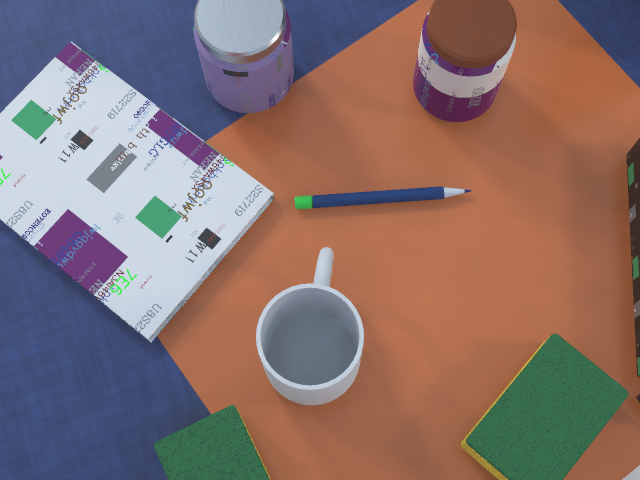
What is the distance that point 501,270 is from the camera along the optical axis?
0.740 m

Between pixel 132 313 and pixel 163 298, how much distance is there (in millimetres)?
26

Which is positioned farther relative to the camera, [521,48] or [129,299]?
[521,48]

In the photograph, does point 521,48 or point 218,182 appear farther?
point 521,48

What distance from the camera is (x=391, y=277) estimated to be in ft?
2.423

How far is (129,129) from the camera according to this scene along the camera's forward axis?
30.08 inches

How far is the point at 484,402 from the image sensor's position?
709mm

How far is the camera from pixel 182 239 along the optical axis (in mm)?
735

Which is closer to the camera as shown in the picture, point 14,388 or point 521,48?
point 14,388

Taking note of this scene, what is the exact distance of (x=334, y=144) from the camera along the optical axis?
773 mm

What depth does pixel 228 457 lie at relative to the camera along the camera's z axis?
660 millimetres

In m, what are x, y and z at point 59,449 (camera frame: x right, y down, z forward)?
(-0.193, 0.155, 0.701)

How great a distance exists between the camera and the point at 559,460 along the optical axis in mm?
661

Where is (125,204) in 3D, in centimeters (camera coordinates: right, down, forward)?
(-15.3, -2.8, 74.5)

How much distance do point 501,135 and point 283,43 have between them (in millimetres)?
197

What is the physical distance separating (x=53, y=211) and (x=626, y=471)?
0.477 metres

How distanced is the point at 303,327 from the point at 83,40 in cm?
31.3
